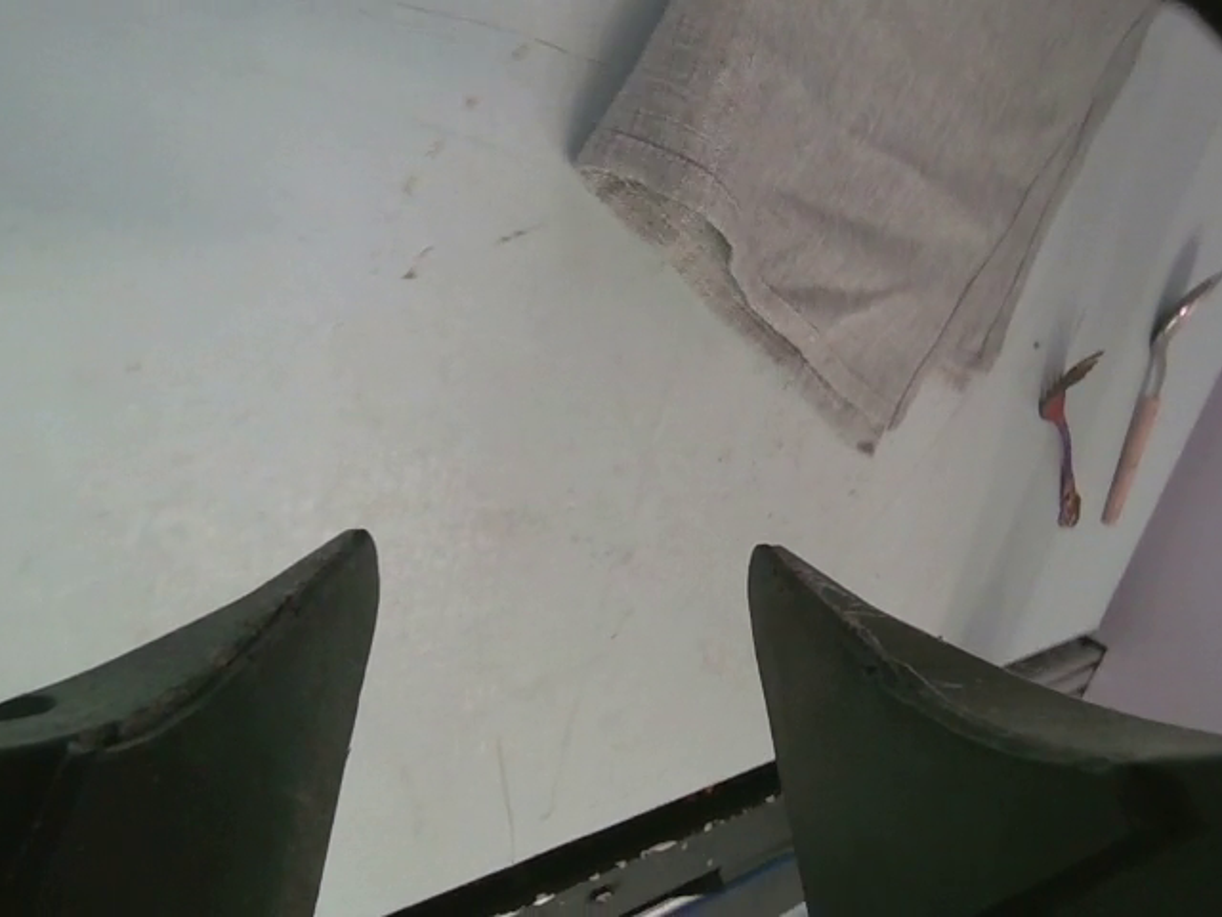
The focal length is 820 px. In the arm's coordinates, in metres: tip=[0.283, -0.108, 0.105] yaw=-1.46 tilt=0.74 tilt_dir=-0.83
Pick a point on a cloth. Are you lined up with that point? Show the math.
Cloth: pixel (837, 142)
Spot straight below the gripper: (346, 395)
Gap right in the image: about 0.194 m
Gap up in the image: about 0.052 m
Image right, in the arm's axes = (cos(yaw), sin(yaw)) = (cos(-1.46), sin(-1.46)) = (0.111, -0.994)
Image up, in the arm's axes = (-sin(yaw), cos(yaw)) = (0.994, 0.111)
Move = gap right * image right + gap up * image up = 0.194 * (0.111, -0.994) + 0.052 * (0.994, 0.111) = (0.073, -0.187) m
New position = tip + move = (0.283, -0.108) + (0.073, -0.187) = (0.356, -0.295) m
Length of the move = sqrt(0.073^2 + (-0.187)^2) = 0.201 m
Lined up (within 0.02 m)? 0.201 >= 0.02, so no
